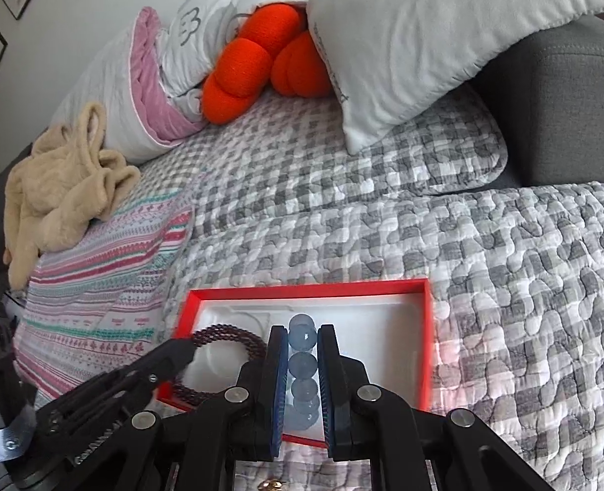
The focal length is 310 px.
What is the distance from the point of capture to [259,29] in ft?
1.629

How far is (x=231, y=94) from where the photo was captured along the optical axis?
581 millimetres

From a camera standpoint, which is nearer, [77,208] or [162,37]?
[77,208]

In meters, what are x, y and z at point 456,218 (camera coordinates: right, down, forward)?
(0.133, -0.024, 0.238)

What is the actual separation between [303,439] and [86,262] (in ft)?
2.472

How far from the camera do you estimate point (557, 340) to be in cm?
14.1

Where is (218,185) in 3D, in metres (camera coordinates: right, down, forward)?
(-0.132, -0.096, 0.467)

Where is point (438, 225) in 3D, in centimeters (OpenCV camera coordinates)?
(11.5, -1.7, 24.1)

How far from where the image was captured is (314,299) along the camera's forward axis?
19.5 centimetres

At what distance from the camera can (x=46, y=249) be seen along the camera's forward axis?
2.574 ft

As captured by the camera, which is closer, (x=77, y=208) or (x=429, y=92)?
(x=429, y=92)

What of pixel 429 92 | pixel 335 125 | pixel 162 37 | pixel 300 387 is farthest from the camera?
pixel 162 37

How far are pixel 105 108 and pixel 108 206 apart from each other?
326 millimetres

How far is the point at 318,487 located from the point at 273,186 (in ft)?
1.136

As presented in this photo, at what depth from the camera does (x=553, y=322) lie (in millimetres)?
149

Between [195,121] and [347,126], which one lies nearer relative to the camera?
[347,126]

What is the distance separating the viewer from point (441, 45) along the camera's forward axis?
0.713ft

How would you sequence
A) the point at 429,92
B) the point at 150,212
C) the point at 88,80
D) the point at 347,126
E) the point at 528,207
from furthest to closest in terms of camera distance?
the point at 88,80, the point at 150,212, the point at 347,126, the point at 429,92, the point at 528,207

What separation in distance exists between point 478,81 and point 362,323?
0.366m

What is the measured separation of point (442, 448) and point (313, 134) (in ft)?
1.471

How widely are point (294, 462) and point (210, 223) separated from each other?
0.340 m

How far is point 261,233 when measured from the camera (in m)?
0.336

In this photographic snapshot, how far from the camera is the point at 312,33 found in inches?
14.26
